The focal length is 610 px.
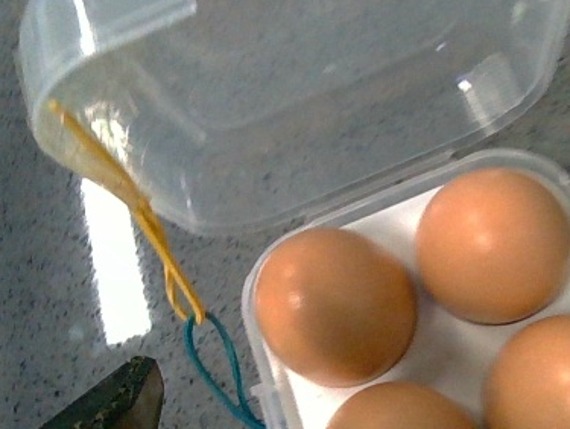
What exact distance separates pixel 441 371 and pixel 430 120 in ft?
0.34

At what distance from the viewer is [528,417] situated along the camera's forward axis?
0.13 metres

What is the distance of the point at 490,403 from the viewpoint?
137 mm

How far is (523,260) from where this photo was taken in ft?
0.46

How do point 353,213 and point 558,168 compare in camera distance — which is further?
point 558,168

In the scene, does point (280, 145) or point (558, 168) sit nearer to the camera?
point (558, 168)

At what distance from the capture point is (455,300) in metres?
0.15

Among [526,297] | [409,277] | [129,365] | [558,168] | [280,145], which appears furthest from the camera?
[280,145]

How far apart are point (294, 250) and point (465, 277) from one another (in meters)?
0.04

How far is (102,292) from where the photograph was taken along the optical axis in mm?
236

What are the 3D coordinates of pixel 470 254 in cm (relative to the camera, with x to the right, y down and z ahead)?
(4.5, 1.0, 14.3)

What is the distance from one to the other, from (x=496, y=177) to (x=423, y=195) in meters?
0.03

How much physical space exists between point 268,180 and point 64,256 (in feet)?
0.28

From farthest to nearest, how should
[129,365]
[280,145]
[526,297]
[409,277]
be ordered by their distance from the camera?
[280,145] → [409,277] → [526,297] → [129,365]

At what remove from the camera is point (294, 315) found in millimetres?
147

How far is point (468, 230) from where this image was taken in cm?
14.3

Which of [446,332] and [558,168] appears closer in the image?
[446,332]

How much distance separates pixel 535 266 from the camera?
140 mm

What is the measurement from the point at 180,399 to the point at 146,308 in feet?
0.12

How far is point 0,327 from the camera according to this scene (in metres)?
0.24

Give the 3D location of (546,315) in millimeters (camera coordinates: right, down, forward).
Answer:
(68, 26, 151)

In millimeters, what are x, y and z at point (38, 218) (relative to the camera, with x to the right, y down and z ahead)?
(-101, 2, 260)
